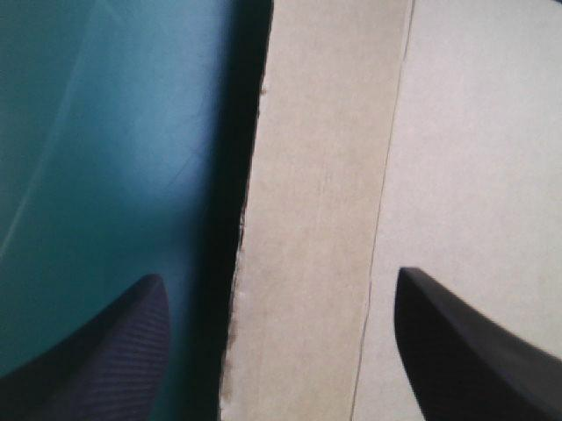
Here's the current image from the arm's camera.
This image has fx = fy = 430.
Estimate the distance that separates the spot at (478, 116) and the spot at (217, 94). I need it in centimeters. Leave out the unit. 15.6
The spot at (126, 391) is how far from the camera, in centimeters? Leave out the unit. 9.0
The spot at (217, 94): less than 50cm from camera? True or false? true
